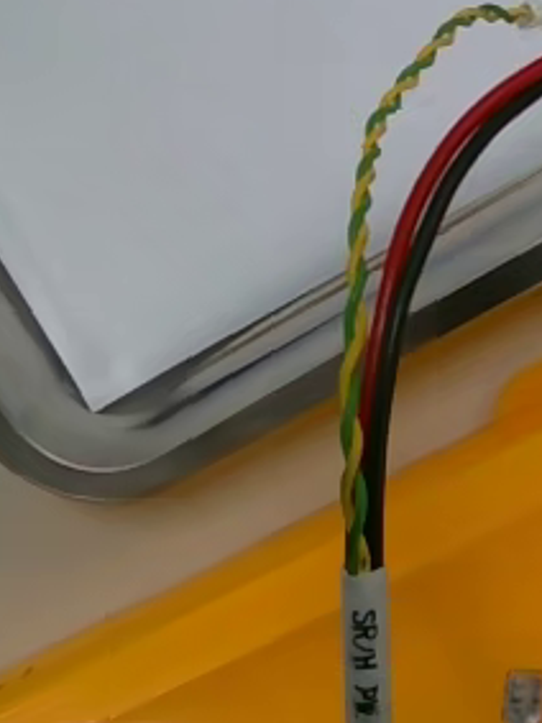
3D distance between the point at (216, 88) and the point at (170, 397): 8.6 cm
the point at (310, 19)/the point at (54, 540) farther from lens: The point at (54, 540)
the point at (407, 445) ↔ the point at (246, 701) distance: 9.8 cm
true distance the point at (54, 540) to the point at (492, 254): 15.9 cm
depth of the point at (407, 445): 29.5 cm
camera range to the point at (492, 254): 25.2 cm
